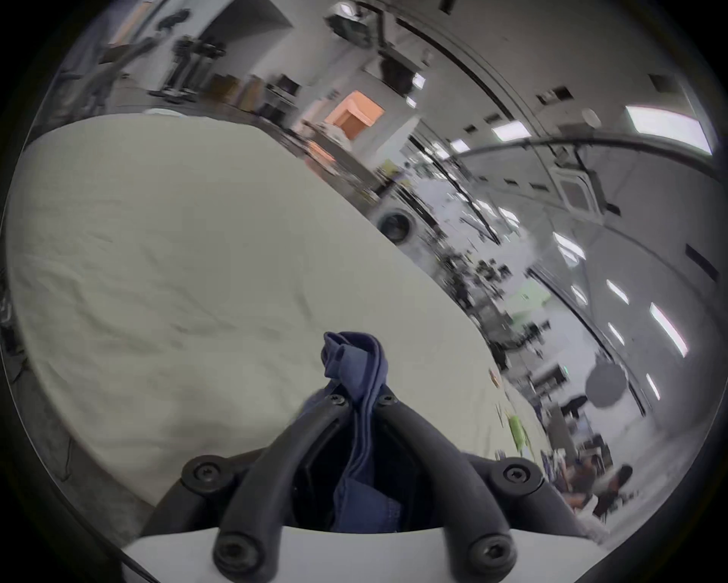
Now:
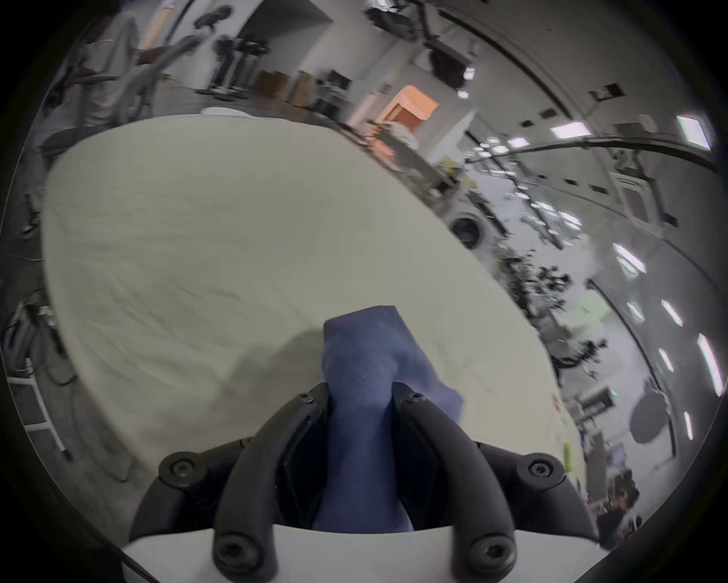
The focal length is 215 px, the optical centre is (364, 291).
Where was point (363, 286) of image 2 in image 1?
[215, 234]
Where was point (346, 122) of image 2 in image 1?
[291, 127]
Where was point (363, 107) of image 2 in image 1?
[308, 112]
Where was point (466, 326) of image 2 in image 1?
[348, 288]
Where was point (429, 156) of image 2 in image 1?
[369, 161]
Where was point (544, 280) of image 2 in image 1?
[483, 273]
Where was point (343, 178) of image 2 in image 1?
[241, 162]
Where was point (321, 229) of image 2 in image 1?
[193, 194]
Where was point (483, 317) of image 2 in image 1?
[380, 287]
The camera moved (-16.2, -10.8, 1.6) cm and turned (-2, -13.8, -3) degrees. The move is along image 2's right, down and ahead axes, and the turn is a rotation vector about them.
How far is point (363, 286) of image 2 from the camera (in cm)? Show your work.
Match in image 1: (215, 234)
Lens distortion: too large to triangulate
Depth ≈ 31.9 cm
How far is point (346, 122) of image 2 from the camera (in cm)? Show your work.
Match in image 1: (291, 127)
Lens distortion: too large to triangulate
Depth ≈ 486.2 cm
